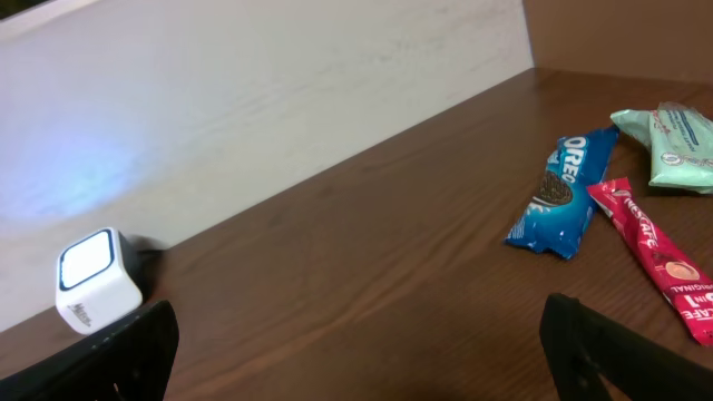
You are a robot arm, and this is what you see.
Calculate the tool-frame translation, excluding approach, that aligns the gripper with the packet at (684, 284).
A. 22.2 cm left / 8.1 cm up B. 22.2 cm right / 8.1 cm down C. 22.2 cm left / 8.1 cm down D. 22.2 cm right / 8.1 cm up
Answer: B. 22.2 cm right / 8.1 cm down
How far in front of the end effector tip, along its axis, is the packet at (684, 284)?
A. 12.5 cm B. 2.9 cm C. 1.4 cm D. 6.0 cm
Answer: A. 12.5 cm
